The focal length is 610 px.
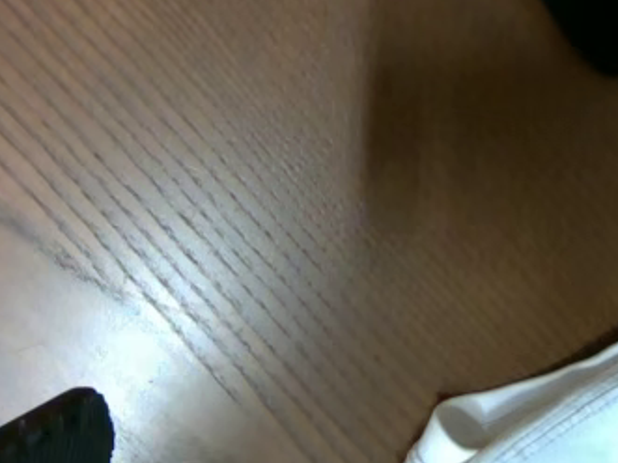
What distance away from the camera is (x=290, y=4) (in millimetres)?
201

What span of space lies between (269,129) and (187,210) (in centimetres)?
4.0

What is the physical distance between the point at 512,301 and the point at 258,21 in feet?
0.434

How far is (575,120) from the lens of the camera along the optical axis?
20.1cm

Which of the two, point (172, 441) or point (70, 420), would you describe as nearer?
point (70, 420)

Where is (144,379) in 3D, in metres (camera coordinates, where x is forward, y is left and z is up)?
(0.230, 0.058, -0.053)

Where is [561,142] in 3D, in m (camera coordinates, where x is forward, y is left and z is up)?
(0.202, -0.089, 0.031)

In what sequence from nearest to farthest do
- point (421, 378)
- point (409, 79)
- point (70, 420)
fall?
point (70, 420) → point (409, 79) → point (421, 378)

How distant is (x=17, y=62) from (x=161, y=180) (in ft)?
0.195

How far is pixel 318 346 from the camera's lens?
223 mm

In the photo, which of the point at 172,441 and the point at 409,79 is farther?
the point at 172,441

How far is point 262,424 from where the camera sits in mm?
230

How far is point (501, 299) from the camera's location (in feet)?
0.704

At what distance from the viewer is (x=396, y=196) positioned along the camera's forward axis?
211mm

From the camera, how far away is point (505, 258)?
0.212 m

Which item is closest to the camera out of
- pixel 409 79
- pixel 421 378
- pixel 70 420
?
pixel 70 420

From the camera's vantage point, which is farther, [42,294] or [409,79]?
[42,294]

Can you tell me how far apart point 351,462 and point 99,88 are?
0.160 metres

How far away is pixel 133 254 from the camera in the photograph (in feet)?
0.727

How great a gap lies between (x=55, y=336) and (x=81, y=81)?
0.090 metres

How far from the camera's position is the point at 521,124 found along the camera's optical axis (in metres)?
0.202

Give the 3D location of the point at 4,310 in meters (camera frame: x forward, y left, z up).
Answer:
(0.229, 0.105, -0.027)

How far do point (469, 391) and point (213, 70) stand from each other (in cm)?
14.7
